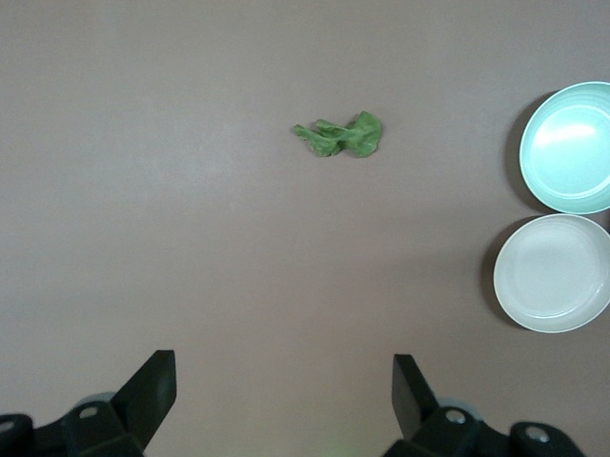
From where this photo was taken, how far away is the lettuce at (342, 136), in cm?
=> 56.3 cm.
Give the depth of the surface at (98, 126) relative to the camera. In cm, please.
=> About 60.8 cm.
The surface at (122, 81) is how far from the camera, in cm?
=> 59.5 cm, roughly.
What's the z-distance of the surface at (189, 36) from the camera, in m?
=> It's roughly 0.581 m from the lens.
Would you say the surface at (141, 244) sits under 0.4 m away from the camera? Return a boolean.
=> False
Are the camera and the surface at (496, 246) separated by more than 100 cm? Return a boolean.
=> False
